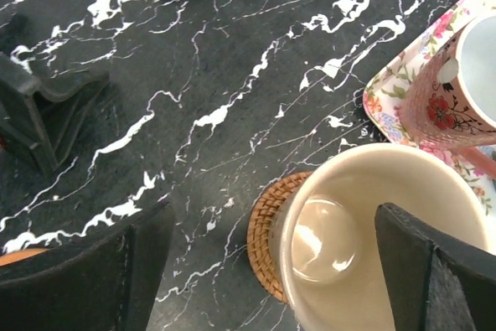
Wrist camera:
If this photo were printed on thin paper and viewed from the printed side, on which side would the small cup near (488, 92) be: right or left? Right.
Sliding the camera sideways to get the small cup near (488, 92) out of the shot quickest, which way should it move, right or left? Left.
